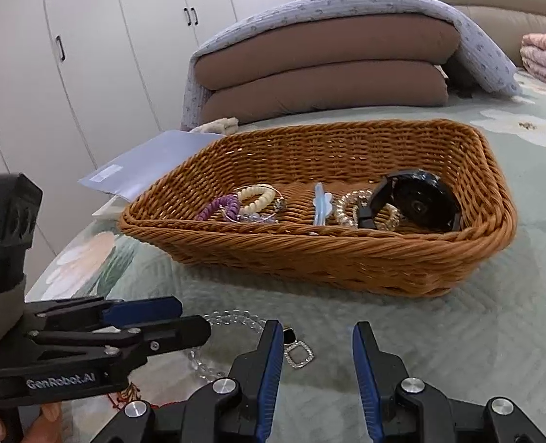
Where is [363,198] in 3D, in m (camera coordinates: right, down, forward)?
(0.067, -0.018, 0.217)

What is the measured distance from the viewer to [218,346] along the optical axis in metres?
0.178

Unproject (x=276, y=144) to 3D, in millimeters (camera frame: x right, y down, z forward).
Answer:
(3, -85, 323)

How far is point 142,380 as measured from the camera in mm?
168

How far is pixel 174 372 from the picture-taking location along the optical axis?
0.169 metres

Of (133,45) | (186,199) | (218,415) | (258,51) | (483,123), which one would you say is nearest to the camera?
(218,415)

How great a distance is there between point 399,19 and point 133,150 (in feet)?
1.955

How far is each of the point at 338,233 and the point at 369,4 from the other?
0.602m

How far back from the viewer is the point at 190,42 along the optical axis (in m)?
1.474

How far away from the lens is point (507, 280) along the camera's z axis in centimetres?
14.5

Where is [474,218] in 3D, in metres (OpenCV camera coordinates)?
(0.115, -0.005, 0.146)

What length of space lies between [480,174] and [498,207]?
5.2 cm

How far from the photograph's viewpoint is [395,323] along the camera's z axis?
0.502 ft

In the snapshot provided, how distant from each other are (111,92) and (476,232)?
1431mm

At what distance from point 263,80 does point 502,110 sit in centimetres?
53.4

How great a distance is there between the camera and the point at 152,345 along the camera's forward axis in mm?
140

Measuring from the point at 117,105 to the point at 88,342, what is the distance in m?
1.346

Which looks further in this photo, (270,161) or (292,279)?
(270,161)

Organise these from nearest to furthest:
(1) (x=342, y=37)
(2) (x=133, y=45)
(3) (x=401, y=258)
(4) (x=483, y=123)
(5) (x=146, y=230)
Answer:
(3) (x=401, y=258)
(5) (x=146, y=230)
(4) (x=483, y=123)
(1) (x=342, y=37)
(2) (x=133, y=45)

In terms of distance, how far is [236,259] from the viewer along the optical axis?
8.07 inches

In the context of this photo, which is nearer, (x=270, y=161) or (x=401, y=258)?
(x=401, y=258)

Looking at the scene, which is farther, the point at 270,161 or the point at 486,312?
the point at 270,161

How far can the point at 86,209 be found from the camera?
1077mm
